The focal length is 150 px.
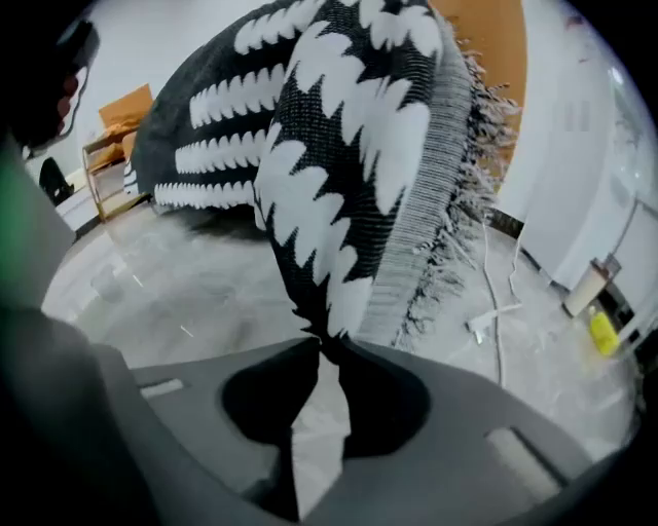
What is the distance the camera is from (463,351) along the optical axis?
0.13 m
